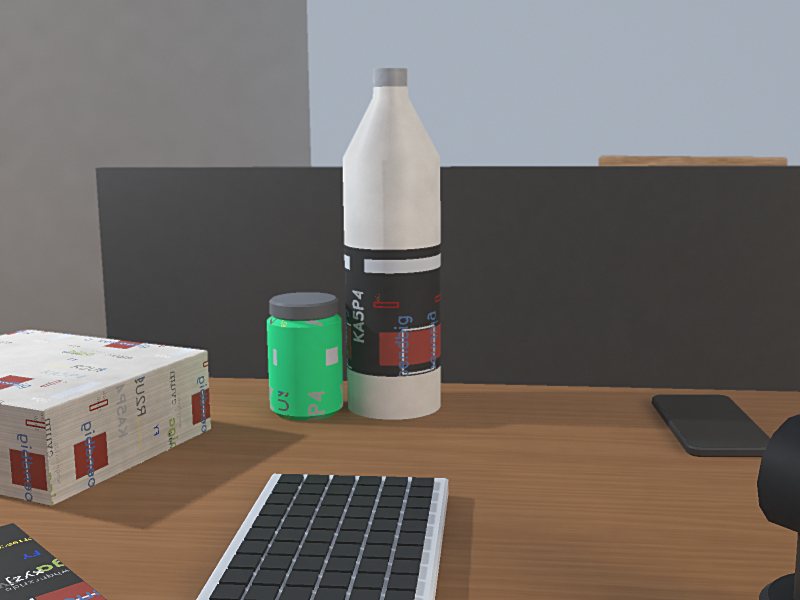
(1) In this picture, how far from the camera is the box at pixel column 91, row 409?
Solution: The box at pixel column 91, row 409 sits about 74.2 centimeters away.
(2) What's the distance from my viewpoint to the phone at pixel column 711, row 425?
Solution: It's 85.2 centimeters away.
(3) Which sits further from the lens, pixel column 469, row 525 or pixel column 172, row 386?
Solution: That's pixel column 172, row 386.
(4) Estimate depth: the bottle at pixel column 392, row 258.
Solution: Looks like 87.5 centimeters.
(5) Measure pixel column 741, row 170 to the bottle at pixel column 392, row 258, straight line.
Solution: Looks like 60.0 centimeters.
